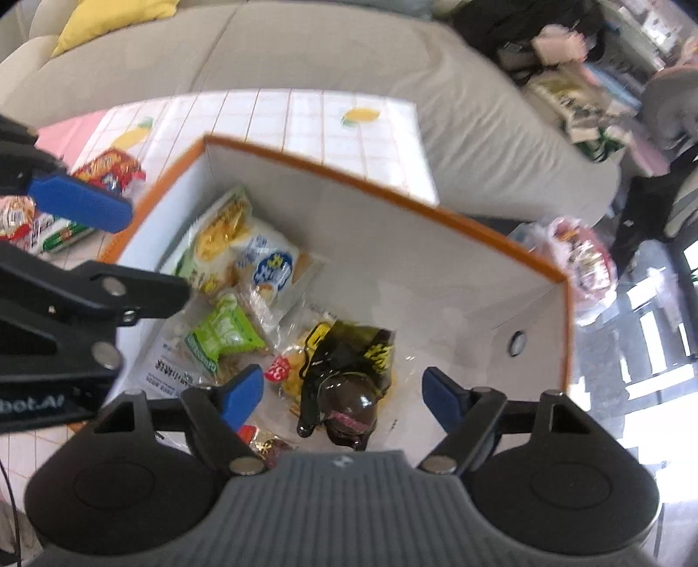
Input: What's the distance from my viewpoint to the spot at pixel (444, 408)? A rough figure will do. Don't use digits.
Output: One hundred six millimetres
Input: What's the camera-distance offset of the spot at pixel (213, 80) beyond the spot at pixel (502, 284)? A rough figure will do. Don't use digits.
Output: Two hundred nine millimetres
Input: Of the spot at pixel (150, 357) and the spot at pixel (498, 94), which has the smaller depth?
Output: The spot at pixel (150, 357)
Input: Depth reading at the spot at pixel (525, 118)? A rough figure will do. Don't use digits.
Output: Five hundred fifty-seven millimetres
